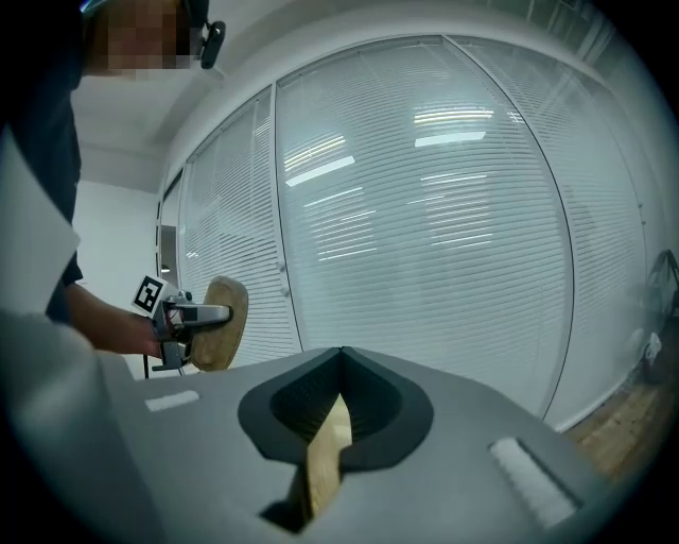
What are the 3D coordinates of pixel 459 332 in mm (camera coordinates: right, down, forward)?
(351, 182, 400)

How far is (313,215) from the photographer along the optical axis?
56.2 cm

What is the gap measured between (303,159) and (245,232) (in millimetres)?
429

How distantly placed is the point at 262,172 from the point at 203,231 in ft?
2.057

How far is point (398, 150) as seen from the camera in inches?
17.59

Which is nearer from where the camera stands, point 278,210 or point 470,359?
point 470,359

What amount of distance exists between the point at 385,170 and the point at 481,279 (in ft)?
1.460

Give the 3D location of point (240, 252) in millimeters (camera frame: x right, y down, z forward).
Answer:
(-503, -91, 720)

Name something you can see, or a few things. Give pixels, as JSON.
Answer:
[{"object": "window blinds", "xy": [445, 213]}]

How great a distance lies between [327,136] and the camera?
0.538 metres

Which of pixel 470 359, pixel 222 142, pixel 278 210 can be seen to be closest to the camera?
pixel 470 359

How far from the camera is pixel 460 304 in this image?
0.400m

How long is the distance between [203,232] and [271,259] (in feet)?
2.330

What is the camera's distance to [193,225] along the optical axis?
0.940 metres

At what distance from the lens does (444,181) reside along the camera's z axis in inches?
15.89

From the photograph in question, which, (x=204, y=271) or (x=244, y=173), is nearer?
(x=244, y=173)

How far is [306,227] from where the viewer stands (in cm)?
57.5

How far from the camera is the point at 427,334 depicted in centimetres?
43.6
